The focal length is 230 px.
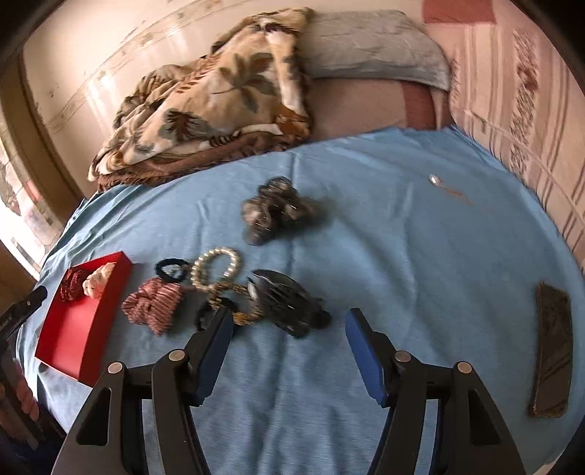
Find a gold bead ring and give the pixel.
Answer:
(234, 303)

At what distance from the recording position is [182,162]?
0.508 metres

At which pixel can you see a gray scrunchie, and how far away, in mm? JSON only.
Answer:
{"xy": [278, 214], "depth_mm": 270}

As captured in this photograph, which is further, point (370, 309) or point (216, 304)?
point (216, 304)

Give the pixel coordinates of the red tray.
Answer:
[73,340]

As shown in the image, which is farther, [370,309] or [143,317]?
[143,317]

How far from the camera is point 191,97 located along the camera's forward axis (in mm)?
390

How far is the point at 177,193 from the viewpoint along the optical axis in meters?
0.466

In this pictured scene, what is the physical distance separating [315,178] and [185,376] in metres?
0.358

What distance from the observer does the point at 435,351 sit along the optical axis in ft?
0.511

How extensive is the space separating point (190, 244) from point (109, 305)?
16.9 centimetres

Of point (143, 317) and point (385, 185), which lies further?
point (385, 185)

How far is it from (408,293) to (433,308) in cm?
3.2

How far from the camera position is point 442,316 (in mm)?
174

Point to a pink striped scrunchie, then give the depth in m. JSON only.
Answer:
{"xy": [154, 305], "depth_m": 0.222}

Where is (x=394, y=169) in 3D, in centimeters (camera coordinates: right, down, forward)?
(18.4, -14.4, 34.0)

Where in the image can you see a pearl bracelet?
[216, 270]

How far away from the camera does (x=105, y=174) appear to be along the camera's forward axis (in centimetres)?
60.0

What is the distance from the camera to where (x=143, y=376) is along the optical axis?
0.202 ft

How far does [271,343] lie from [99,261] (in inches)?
14.76

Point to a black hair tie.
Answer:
[170,270]

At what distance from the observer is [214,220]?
35.5 cm

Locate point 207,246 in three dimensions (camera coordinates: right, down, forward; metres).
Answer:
(-0.120, -0.009, 0.318)
